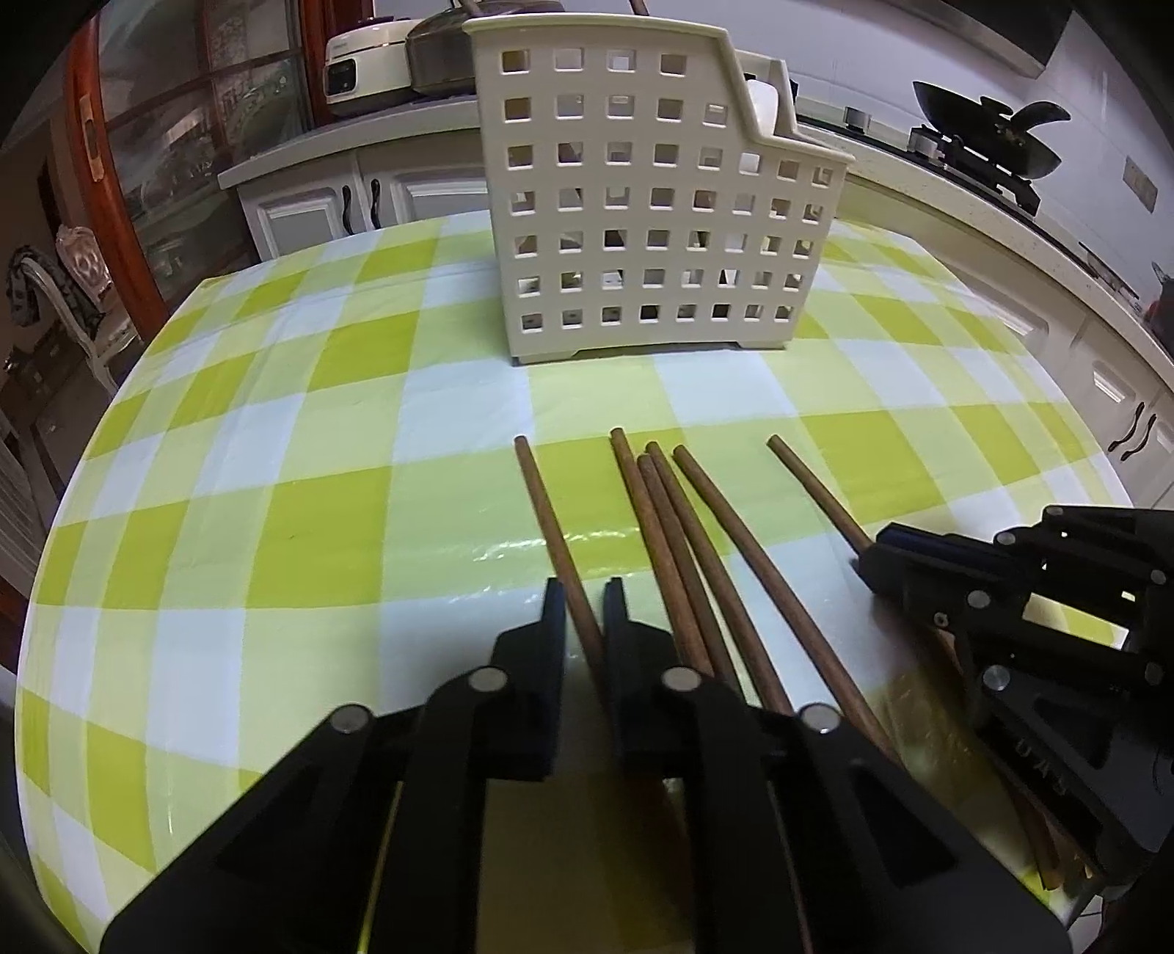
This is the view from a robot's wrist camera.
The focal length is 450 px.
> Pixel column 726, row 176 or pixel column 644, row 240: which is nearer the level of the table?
pixel column 644, row 240
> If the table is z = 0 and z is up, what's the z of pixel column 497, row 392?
0.0 cm
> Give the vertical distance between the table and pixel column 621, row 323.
1.9 cm
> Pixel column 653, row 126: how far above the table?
10.7 cm
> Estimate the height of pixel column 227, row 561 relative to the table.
0.0 cm
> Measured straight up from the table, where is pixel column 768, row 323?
1.8 cm
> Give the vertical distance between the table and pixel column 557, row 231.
6.4 cm
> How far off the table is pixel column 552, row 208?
7.4 cm
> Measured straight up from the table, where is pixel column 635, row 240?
5.9 cm
